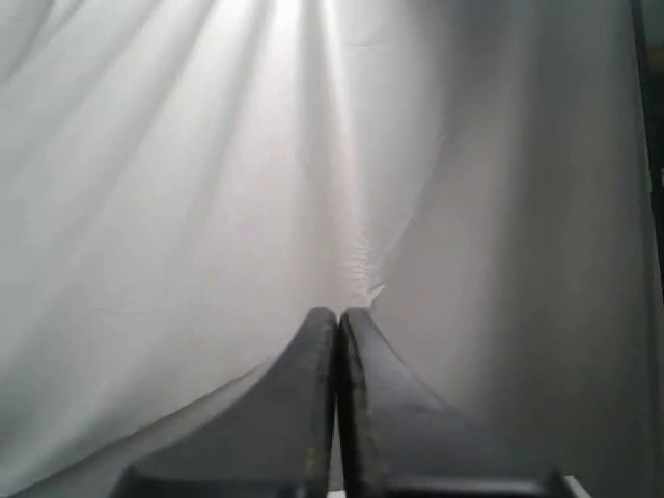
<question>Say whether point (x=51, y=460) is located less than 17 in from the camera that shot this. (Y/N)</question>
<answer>N</answer>
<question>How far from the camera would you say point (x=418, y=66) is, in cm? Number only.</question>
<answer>88.9</answer>
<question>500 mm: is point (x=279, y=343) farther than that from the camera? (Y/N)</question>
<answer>Y</answer>
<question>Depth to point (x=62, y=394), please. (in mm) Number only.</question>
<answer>922</answer>
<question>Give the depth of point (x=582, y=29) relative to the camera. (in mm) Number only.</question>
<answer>880</answer>
